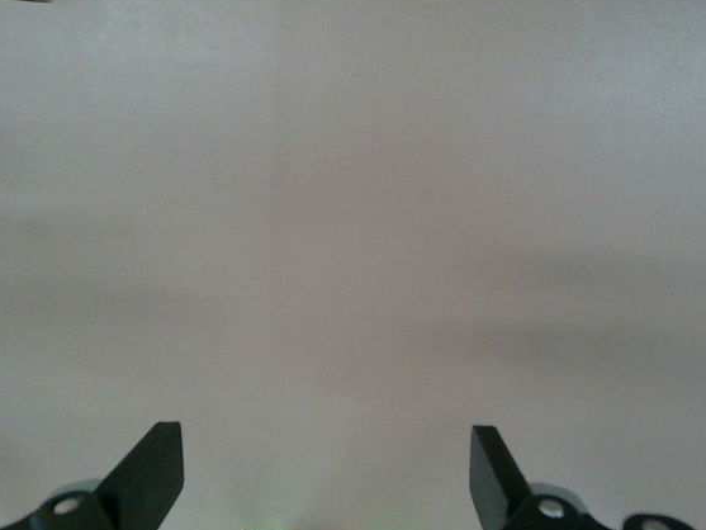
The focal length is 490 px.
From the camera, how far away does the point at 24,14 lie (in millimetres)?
490

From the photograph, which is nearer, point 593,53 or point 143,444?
point 143,444

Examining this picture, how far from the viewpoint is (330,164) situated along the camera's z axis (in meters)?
0.51

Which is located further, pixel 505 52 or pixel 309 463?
pixel 309 463

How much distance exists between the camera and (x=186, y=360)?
58.8 centimetres

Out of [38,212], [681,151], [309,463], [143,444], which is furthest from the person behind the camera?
[309,463]

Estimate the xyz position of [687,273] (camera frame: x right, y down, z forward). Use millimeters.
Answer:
(366, 9, 523)

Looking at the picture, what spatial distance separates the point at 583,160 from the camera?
0.50m

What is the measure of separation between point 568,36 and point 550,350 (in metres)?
0.33

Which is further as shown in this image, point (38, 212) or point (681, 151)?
point (38, 212)

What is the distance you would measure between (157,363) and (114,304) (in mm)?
85

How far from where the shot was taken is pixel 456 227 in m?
0.52

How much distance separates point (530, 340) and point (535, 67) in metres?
0.29

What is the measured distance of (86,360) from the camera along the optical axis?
23.48 inches

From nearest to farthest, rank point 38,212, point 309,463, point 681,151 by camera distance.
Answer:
point 681,151 < point 38,212 < point 309,463

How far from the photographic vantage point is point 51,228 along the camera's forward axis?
552 millimetres

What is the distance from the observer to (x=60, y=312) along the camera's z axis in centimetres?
58.0

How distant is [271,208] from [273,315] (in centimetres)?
12.3

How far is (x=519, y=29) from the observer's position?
466 millimetres

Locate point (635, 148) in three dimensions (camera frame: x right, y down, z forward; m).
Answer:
(0.290, -0.119, 0.491)

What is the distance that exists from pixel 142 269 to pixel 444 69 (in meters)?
0.39

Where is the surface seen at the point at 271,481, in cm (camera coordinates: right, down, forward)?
(-10.3, 27.5, 63.0)

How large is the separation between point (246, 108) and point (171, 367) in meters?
0.32
